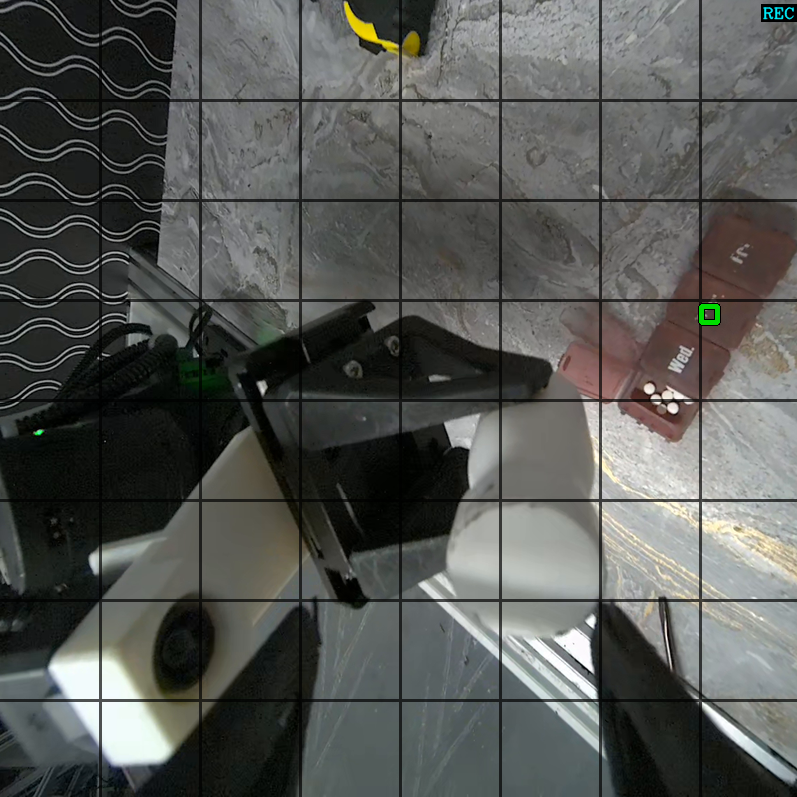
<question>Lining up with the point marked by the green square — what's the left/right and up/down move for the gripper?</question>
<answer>right by 13.6 cm, then up by 0.0 cm</answer>
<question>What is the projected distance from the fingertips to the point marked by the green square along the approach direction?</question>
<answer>approx. 16.7 cm</answer>
